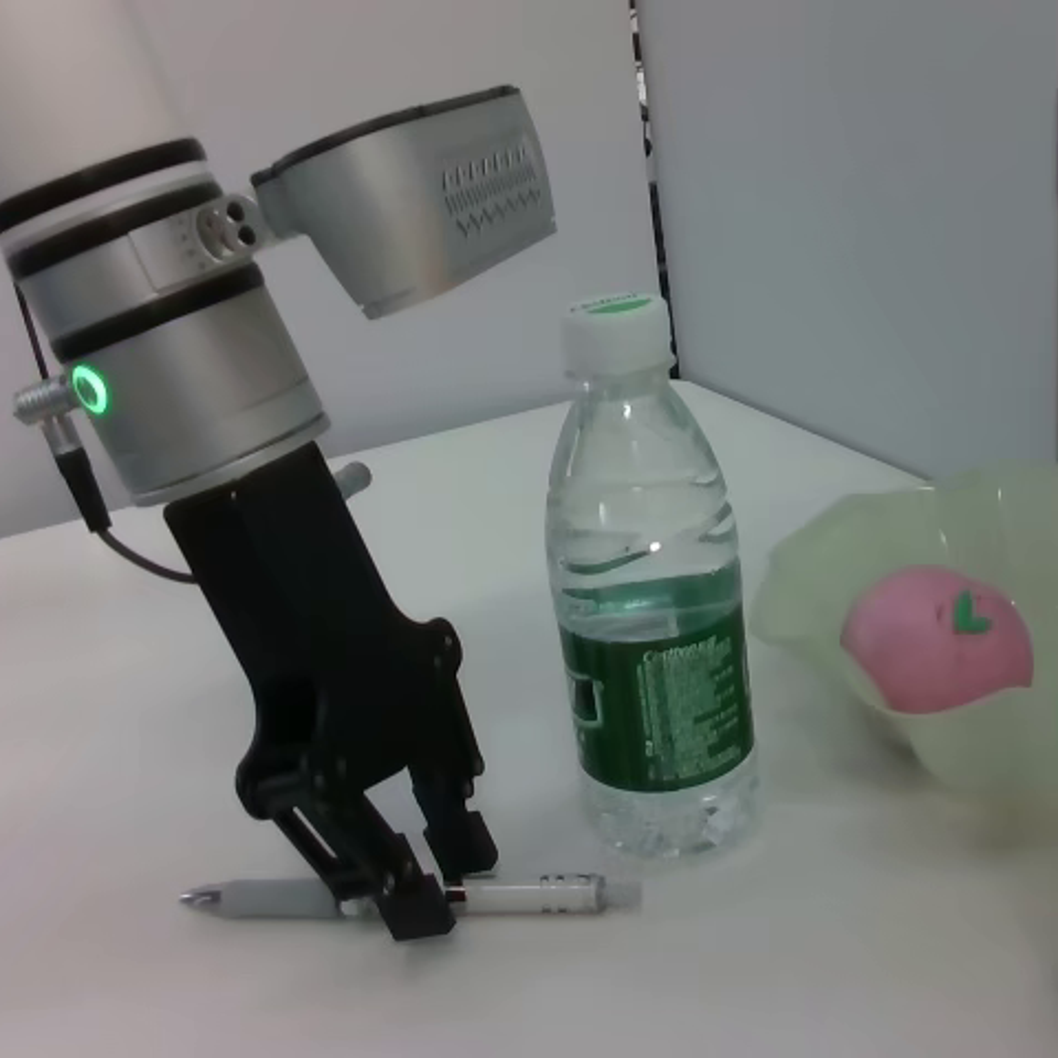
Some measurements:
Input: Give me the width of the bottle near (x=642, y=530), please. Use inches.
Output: It measures about 2.3 in.
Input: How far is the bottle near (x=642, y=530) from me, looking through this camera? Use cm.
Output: Looks like 39.2 cm.
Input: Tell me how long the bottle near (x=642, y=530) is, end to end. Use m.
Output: around 0.179 m
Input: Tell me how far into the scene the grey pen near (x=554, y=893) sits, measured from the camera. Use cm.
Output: It's about 41.5 cm away.
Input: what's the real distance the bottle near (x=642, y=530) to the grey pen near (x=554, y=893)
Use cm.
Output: Best guess: 11.8 cm.
